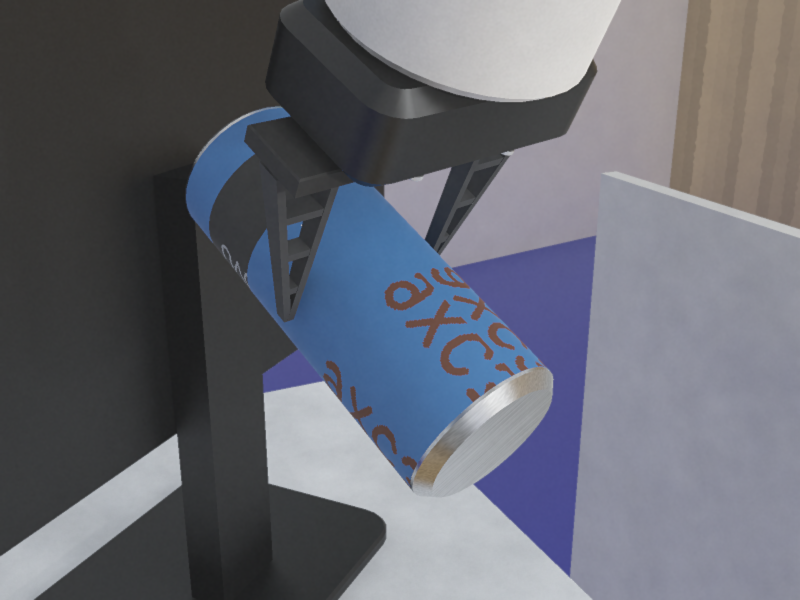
(1) Which sits in front relative to the camera, the can at (382,323) or the spot at (600,246)? Tell me briefly.
Solution: The can at (382,323) sits closer.
(2) What distance separates the spot at (785,15) from the camera? Report lengths in millimeters. A rough figure will do. Tell me briefly.
Solution: 3744 mm, roughly.
(3) Camera-to-spot at (694,84) range? Report lengths in millimeters. A rough figure will do. Tell me briefly.
Solution: The spot at (694,84) sits about 4166 mm away.
(4) From the camera, how far is the spot at (432,189)? Report lengths in millimeters. A rough figure will do. Tell me briefly.
Solution: Maybe 3597 mm.
(5) Depth of the spot at (172,442) from the viewer? Report lengths in millimeters. A rough figure will do. Tell me briefly.
Solution: Maybe 797 mm.
(6) which of the spot at (55,516) and the spot at (404,237) does the camera see from farther away
Tell me briefly.
Solution: Probably the spot at (55,516).
